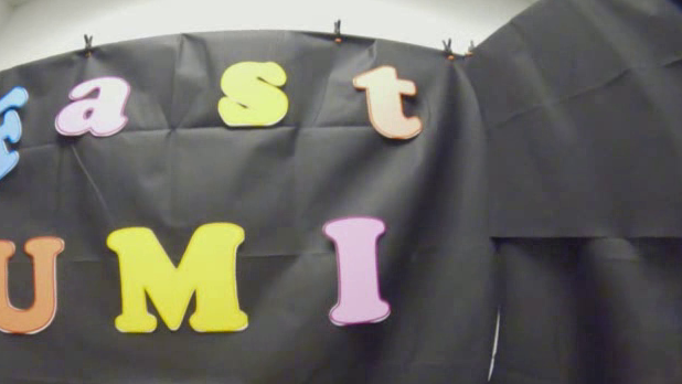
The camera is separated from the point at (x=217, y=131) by 0.923 m.
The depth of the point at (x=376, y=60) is 1.084 m.
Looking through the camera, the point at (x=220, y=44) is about 0.996 m away.
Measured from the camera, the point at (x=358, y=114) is 1.035 m away.
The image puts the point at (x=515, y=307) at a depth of 0.861 m.
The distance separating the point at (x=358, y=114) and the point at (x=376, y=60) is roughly 0.251 m.
